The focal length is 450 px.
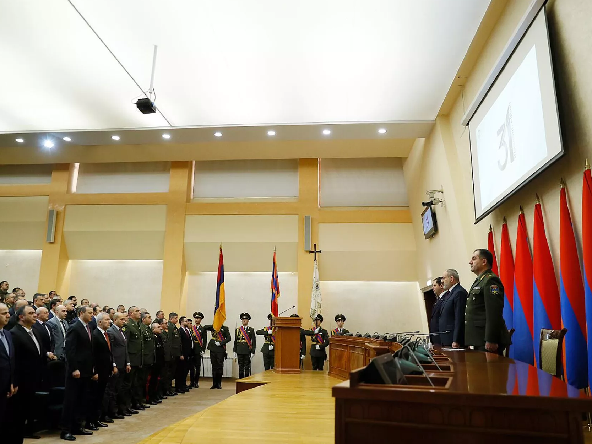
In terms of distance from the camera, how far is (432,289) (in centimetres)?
880

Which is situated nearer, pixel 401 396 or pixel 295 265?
pixel 401 396

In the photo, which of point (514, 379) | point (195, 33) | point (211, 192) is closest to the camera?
point (514, 379)

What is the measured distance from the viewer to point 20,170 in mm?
11385

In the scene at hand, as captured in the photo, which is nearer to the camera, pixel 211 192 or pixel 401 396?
pixel 401 396

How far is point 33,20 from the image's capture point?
5.23 m

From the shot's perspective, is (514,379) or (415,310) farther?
(415,310)

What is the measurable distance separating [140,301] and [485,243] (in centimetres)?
785

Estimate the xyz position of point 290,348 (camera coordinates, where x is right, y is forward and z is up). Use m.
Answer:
(-0.09, 6.77, -1.92)

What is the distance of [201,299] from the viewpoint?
10.5m

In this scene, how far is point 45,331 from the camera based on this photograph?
4.58 metres

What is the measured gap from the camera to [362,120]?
741 cm

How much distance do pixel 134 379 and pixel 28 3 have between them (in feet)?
15.8

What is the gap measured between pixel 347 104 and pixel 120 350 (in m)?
4.71

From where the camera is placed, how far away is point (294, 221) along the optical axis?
10.3m

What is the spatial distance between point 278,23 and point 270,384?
422cm

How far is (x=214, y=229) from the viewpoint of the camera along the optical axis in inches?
407

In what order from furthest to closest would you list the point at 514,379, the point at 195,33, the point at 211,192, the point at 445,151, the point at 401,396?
the point at 211,192, the point at 445,151, the point at 195,33, the point at 514,379, the point at 401,396

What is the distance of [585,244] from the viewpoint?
127 inches

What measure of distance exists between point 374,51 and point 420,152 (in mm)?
3458

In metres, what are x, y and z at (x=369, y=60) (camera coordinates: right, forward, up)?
(0.96, 5.83, 2.09)

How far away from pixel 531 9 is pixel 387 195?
6752 mm

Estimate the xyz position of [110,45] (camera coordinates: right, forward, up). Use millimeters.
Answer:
(-2338, 5640, 2219)
